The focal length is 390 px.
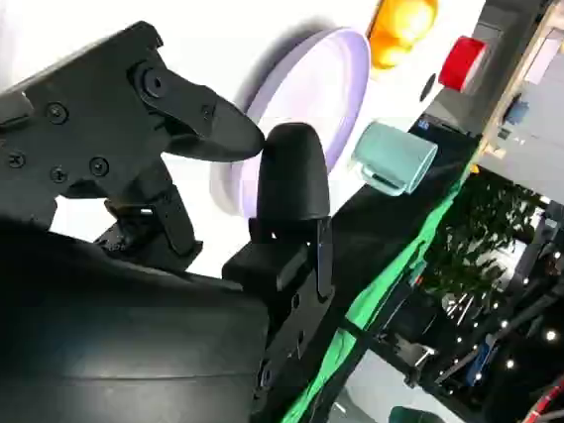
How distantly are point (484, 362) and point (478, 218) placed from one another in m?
2.080

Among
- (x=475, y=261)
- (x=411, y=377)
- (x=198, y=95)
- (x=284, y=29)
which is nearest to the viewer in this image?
(x=198, y=95)

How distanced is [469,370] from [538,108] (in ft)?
13.085

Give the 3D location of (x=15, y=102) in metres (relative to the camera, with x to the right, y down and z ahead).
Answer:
(-0.044, -0.018, 0.063)

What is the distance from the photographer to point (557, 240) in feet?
15.110

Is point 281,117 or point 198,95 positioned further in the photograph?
point 281,117

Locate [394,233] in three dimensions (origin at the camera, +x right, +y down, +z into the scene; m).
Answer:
(0.291, 0.057, 1.009)

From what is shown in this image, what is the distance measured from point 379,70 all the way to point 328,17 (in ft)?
0.417

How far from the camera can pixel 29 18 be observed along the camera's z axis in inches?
5.81

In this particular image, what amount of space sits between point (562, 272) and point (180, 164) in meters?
5.542

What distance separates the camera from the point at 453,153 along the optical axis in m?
1.121

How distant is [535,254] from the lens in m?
4.527

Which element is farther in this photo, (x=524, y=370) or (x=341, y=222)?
(x=524, y=370)

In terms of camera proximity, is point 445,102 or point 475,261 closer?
point 445,102

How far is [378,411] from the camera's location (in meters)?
1.565

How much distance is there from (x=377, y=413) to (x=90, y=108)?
5.785ft

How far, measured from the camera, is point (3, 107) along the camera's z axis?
64mm

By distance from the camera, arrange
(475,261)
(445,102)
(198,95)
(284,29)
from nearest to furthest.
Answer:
(198,95) → (284,29) → (445,102) → (475,261)

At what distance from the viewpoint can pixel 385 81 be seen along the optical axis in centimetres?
51.8

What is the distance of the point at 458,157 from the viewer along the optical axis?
3.654 feet

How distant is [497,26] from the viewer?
5.974ft

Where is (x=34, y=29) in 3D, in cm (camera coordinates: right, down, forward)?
(-9.8, -7.2, 15.1)

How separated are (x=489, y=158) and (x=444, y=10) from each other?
2.208 m
